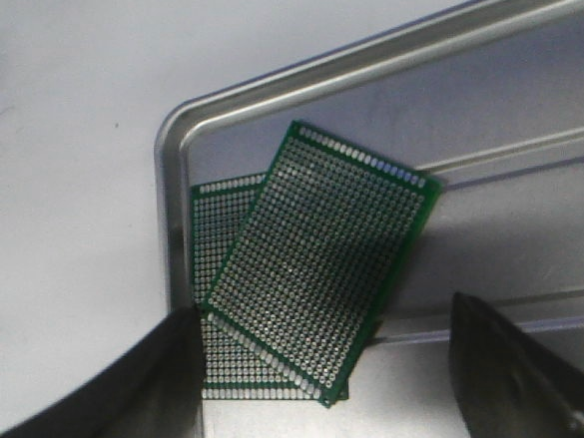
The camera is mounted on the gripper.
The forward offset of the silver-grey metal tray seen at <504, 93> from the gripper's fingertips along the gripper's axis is 6.4 cm.
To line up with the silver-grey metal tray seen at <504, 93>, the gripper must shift right.
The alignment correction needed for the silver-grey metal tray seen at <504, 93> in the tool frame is 5.7 cm to the right and 4.8 cm up.
